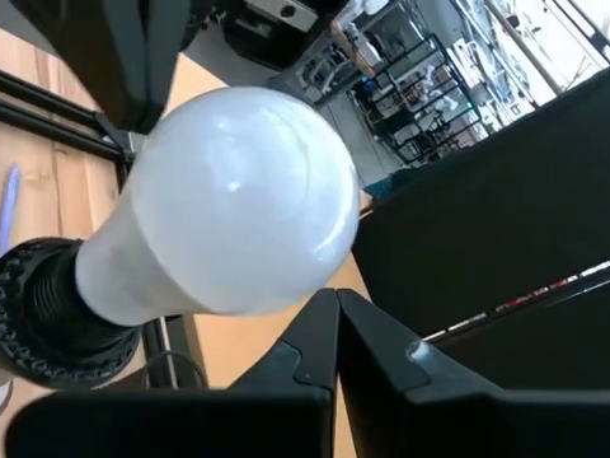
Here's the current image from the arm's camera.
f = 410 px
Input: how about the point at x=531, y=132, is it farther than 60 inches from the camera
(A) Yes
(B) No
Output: B
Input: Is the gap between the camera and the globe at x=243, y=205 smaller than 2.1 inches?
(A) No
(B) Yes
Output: A
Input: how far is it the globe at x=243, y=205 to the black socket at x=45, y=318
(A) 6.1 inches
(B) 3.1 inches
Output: B
